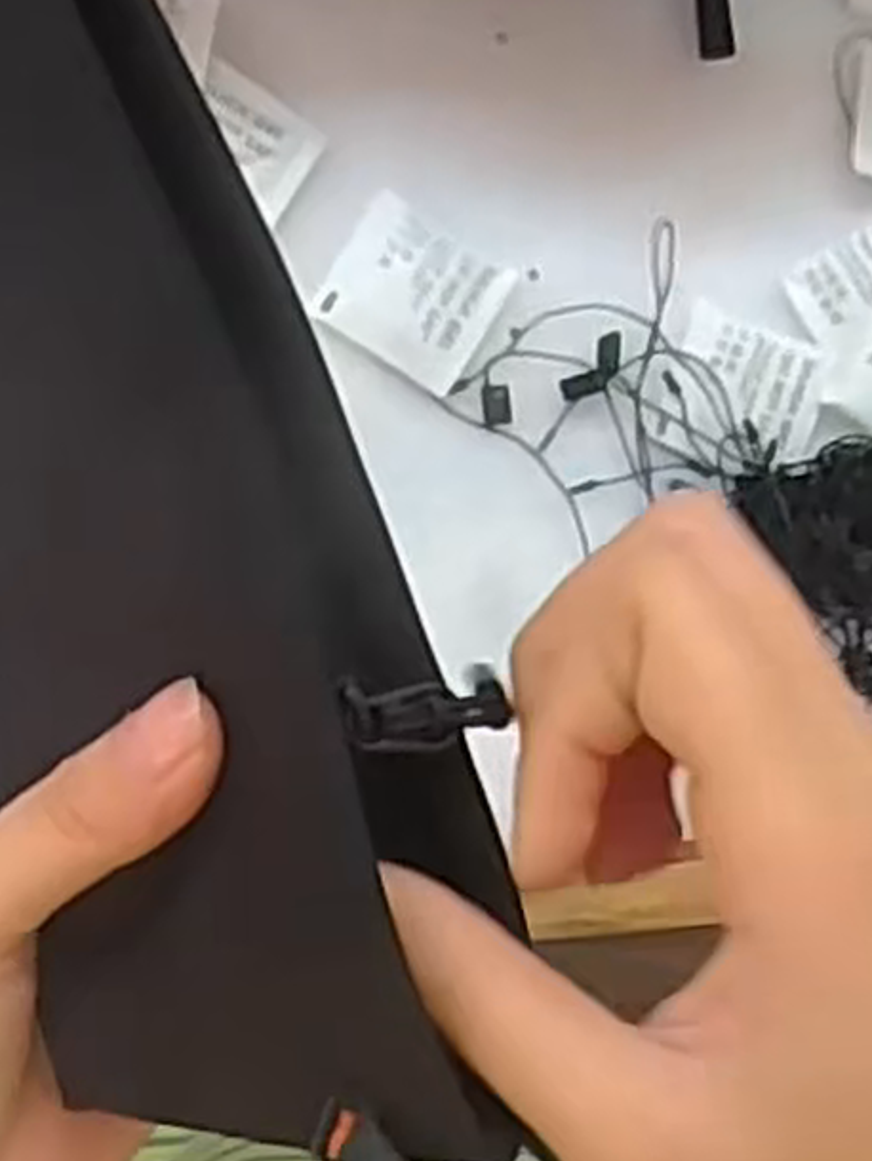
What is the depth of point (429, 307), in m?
0.386
